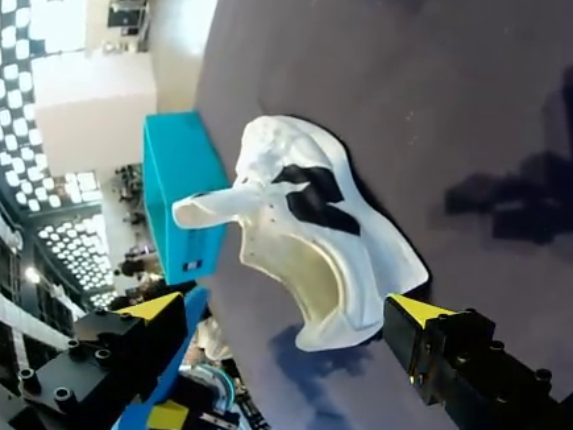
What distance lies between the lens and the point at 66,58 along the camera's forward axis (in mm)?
4175

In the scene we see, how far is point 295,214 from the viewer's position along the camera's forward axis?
0.232m

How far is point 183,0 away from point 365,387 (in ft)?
15.861

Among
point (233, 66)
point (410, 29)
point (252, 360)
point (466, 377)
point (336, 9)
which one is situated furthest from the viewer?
point (252, 360)

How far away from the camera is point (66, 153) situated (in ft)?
15.014

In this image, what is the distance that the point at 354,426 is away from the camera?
0.363 m

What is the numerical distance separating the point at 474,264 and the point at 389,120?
14.7 centimetres

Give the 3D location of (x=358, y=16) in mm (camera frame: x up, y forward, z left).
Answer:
(197, 219, -73)

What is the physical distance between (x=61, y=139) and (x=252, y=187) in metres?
6.411

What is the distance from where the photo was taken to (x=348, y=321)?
7.61 inches

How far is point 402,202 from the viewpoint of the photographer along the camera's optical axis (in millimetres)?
238

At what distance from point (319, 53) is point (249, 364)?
784 mm

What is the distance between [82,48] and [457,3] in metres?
7.673

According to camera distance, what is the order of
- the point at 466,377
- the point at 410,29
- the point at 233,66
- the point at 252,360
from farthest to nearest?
the point at 252,360 > the point at 233,66 > the point at 410,29 > the point at 466,377

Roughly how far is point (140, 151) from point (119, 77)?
1797 mm

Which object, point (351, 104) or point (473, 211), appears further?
point (351, 104)

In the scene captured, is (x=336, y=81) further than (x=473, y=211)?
Yes

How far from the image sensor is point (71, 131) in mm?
4337

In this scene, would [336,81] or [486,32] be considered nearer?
[486,32]

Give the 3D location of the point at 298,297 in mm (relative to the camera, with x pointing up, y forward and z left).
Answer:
(-77, 251, -11)

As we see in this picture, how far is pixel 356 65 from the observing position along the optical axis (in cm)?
24.2

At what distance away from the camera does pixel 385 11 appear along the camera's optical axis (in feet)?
0.636

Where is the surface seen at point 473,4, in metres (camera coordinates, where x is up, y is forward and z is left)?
(0.156, 0.128, -0.144)
